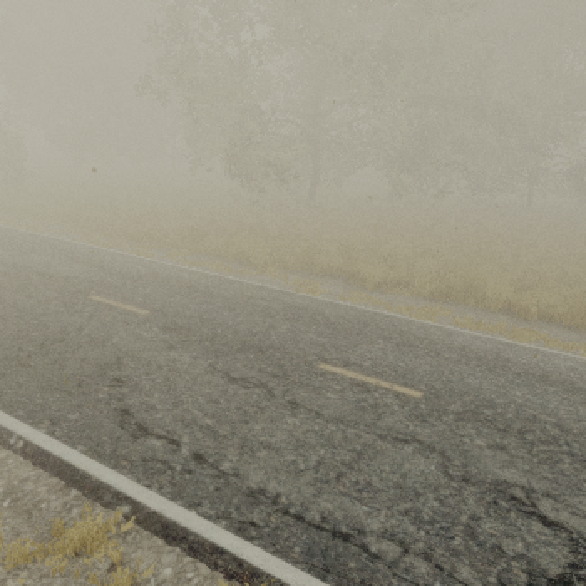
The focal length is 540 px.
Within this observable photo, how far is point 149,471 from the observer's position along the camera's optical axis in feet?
17.2

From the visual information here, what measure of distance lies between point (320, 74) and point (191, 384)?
2270cm

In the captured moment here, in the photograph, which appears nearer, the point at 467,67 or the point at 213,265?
the point at 213,265

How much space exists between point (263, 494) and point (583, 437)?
4.01 m

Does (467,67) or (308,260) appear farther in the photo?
(467,67)

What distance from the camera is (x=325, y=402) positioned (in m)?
6.86

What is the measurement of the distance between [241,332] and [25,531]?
4970 mm

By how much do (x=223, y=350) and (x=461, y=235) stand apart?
1585 centimetres

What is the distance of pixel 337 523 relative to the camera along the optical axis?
4.79m

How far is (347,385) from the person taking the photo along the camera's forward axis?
7375mm

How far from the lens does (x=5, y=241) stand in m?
14.4

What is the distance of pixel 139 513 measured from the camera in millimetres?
4746

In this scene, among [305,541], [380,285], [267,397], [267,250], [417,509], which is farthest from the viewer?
[267,250]

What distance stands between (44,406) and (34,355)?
1.52 meters

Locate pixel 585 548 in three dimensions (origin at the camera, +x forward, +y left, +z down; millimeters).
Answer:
(4785, -2488, 2208)

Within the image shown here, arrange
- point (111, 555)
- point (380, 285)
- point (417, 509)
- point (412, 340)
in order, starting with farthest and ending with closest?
point (380, 285)
point (412, 340)
point (417, 509)
point (111, 555)

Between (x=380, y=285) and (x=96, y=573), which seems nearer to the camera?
(x=96, y=573)

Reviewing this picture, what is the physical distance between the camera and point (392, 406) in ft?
22.8

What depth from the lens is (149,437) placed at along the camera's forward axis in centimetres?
578

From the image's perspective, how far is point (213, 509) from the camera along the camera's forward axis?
4.81m

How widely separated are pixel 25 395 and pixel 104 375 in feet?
3.39

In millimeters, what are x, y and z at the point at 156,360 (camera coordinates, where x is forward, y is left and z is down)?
(7613, 2004, 1000)

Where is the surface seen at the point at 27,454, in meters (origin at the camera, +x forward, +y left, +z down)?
(5.44, 2.86, 1.74)
